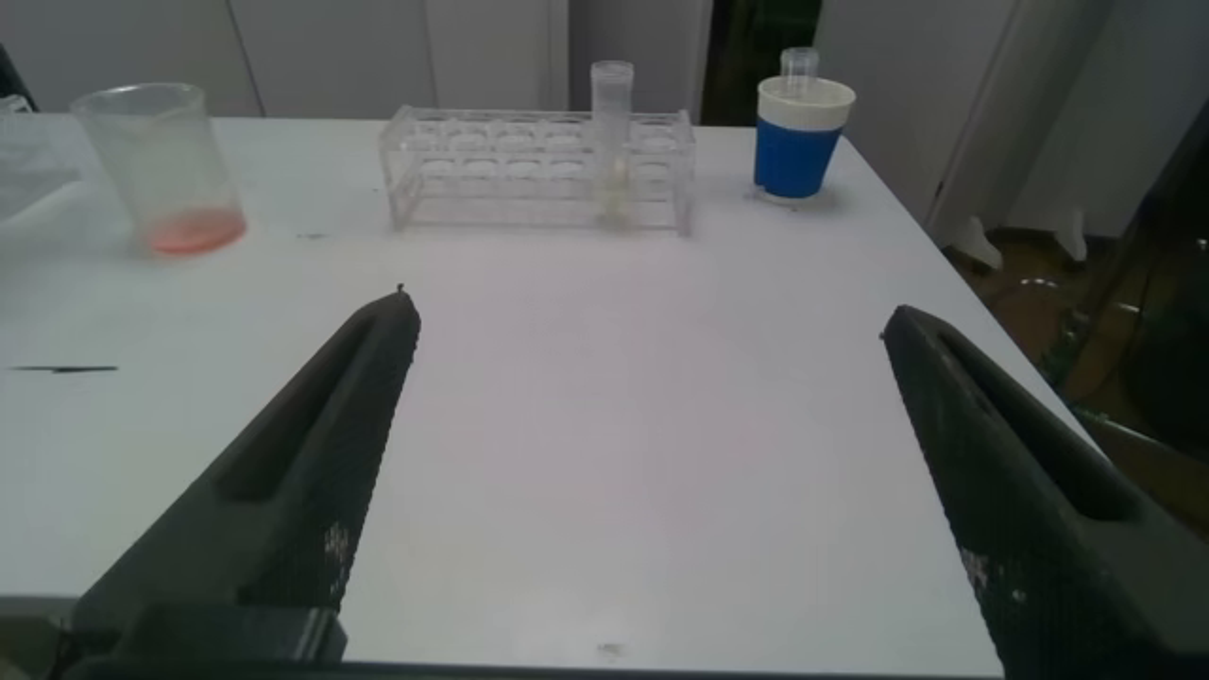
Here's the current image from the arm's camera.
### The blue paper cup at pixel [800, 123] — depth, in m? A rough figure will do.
Roughly 0.49 m.

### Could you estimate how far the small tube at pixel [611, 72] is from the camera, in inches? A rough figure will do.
Roughly 17 in.

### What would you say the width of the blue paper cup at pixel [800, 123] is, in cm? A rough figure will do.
Roughly 6 cm.

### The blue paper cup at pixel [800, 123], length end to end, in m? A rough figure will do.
Roughly 0.09 m.

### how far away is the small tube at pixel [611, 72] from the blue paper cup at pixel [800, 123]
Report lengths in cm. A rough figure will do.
Roughly 16 cm.

